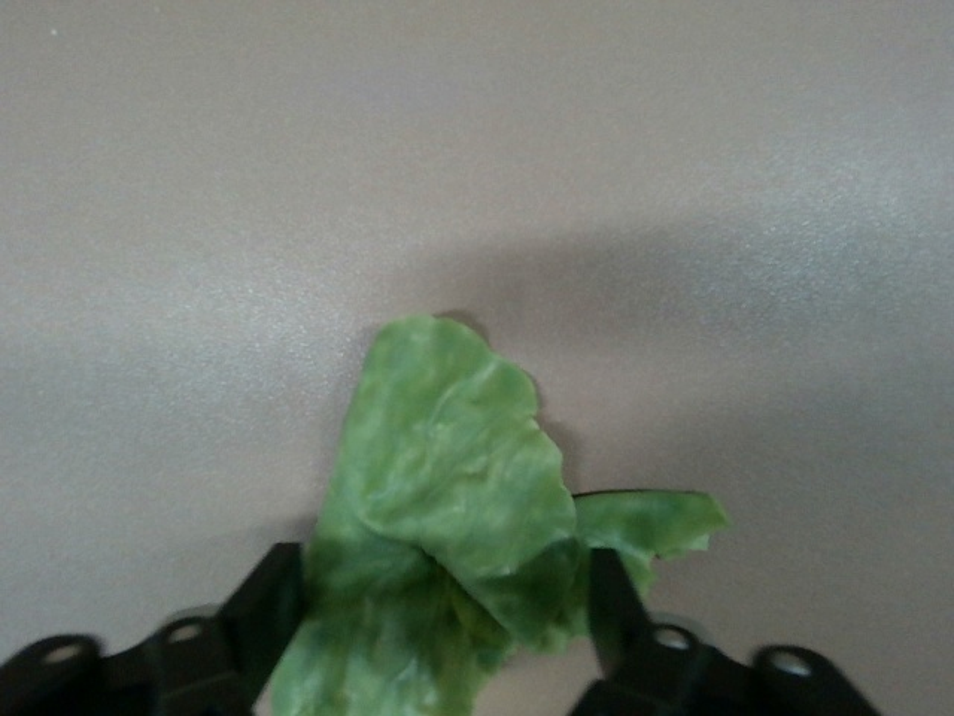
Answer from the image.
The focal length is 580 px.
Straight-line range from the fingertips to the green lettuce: 2.3 cm.
